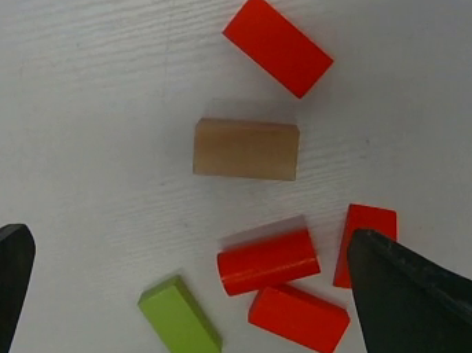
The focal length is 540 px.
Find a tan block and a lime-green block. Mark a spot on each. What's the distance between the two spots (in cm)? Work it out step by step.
Tan block: pixel (237, 149), depth: about 25.6 cm
Lime-green block: pixel (176, 316), depth: about 29.7 cm
Gap across the image: about 9.6 cm
Depth gap = 29.7 - 25.6 = 4.1 cm
Straight-line distance = sqrt(gap across the image^2 + depth gap^2) = sqrt(9.6^2 + 4.1^2) = 10.4 cm
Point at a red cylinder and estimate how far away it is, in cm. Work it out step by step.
Pixel: (280, 258)
Opposite edges: (221, 275), (314, 250)
Apparent span = sqrt((314 - 221)^2 + (275 - 250)^2) = 96 px
Physical span: about 4.9 cm
Depth = focal length * physical span / apparent span = 540 * 4.9 / 96 = 27.6 cm
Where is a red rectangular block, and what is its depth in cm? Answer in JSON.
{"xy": [384, 217], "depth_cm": 28.0}
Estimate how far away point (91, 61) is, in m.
0.274
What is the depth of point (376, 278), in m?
0.127
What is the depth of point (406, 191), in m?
0.278
